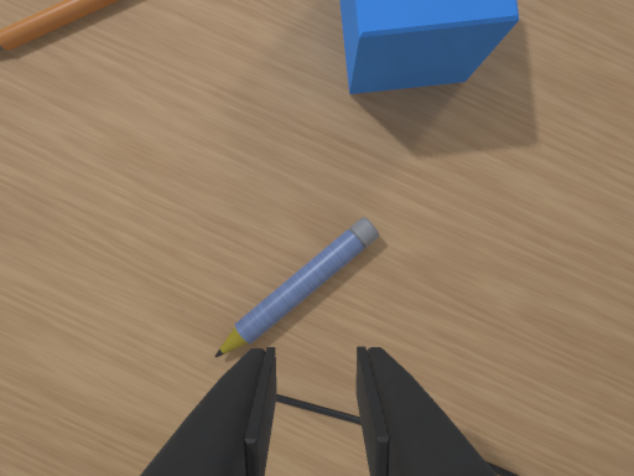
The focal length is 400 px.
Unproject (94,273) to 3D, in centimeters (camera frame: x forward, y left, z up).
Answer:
(19.6, 10.8, -1.7)

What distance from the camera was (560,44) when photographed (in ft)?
0.64

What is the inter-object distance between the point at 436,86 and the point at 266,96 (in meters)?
0.08

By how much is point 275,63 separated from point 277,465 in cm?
19.4

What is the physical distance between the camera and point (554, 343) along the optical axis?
19.2cm

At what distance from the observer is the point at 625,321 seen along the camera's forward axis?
0.629 ft

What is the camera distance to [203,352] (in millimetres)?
195

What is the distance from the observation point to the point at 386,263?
19.4cm

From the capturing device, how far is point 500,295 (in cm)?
19.3

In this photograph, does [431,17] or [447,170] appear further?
[447,170]

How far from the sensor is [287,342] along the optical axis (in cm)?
19.4

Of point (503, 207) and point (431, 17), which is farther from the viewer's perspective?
point (503, 207)

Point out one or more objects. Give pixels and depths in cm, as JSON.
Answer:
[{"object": "marker", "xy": [301, 285], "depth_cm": 18.2}]

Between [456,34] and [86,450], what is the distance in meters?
0.24

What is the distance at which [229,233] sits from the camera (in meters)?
0.20

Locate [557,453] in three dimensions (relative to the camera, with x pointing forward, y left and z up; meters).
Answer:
(0.191, -0.114, -0.102)

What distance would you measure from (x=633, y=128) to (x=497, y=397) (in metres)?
0.14
